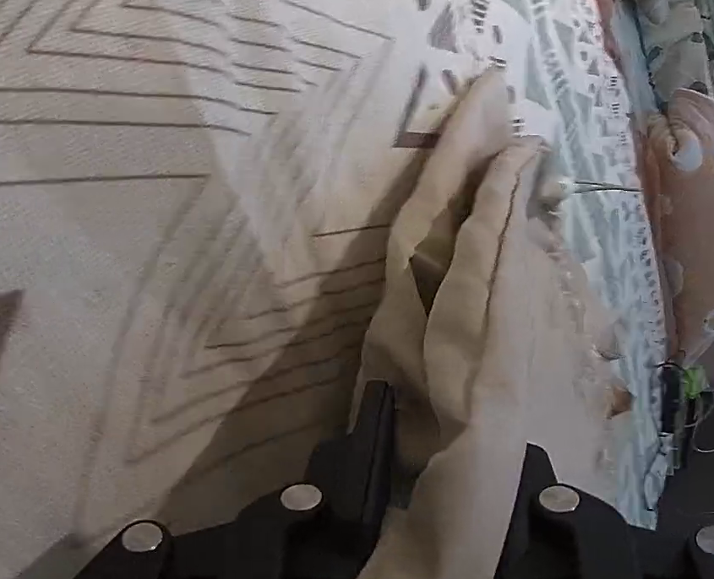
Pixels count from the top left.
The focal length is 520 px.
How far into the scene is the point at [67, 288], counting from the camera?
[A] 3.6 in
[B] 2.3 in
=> [A] 3.6 in
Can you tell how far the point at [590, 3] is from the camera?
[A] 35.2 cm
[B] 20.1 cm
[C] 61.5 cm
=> [C] 61.5 cm
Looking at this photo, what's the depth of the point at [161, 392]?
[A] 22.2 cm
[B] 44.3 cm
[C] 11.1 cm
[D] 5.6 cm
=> [C] 11.1 cm
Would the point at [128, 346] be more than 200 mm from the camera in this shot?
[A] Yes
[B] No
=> [B] No
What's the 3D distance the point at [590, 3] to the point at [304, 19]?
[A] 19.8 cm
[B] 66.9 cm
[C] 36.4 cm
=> [B] 66.9 cm
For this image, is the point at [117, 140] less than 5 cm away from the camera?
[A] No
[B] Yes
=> [A] No
